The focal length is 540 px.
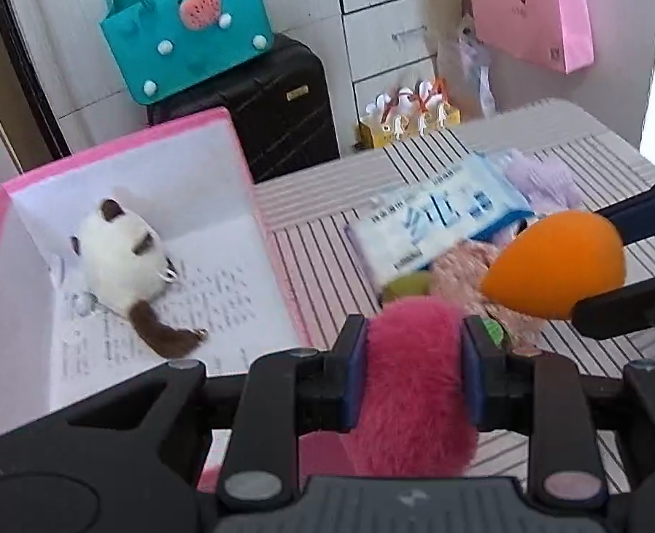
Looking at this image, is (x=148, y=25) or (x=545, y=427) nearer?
(x=545, y=427)

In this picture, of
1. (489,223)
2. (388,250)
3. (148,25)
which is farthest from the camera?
(148,25)

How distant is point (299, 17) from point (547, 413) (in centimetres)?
121.4

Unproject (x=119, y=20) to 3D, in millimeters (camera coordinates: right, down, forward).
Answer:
(-370, -403, 818)

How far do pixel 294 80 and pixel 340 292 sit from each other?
70.5 cm

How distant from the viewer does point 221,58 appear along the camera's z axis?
958mm

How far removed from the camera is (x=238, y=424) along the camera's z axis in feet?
0.27

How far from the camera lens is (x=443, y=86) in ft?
4.42

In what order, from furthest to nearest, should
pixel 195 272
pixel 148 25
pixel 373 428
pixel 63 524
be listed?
pixel 148 25 → pixel 195 272 → pixel 373 428 → pixel 63 524

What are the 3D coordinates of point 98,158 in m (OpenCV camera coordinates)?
(-0.183, -0.079, 0.398)

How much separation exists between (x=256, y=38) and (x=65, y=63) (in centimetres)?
42.0

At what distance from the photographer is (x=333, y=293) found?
1.332ft

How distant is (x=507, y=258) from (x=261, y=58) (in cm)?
93.3

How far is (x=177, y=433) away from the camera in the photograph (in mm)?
82

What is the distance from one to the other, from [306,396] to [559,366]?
0.165 feet

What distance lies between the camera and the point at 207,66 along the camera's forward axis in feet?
3.13

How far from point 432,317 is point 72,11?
3.572 ft

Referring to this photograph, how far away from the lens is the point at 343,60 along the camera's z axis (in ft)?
4.15

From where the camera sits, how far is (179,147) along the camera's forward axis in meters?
0.41

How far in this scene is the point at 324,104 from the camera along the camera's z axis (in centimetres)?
106.7

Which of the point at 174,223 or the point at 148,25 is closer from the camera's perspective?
the point at 174,223

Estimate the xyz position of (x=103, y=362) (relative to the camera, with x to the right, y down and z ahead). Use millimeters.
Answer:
(-170, 75, 385)

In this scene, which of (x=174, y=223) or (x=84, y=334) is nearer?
(x=84, y=334)
